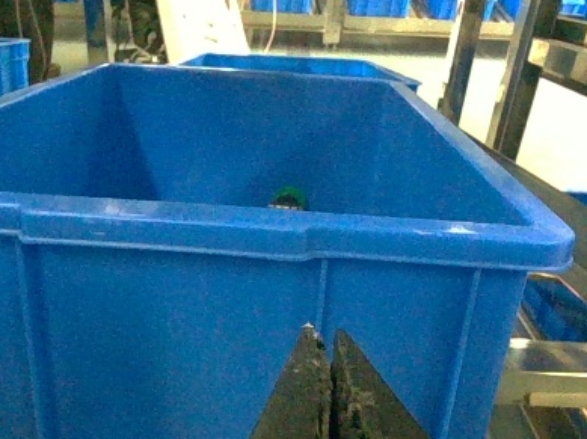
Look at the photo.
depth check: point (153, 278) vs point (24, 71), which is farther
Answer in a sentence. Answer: I think point (24, 71).
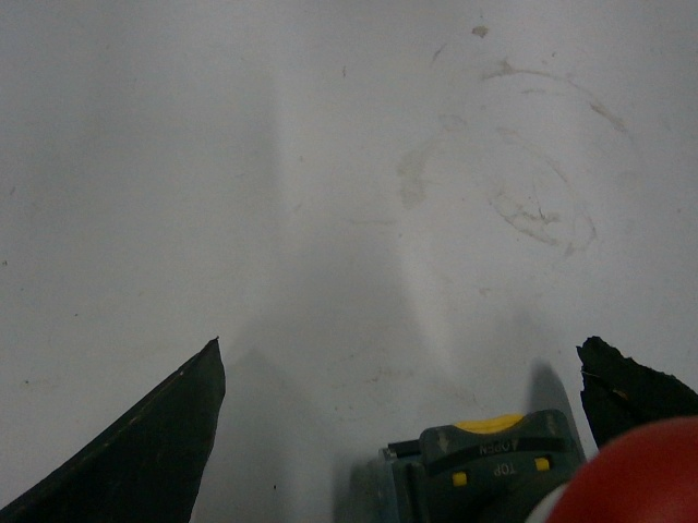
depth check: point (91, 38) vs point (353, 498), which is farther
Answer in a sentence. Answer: I think point (91, 38).
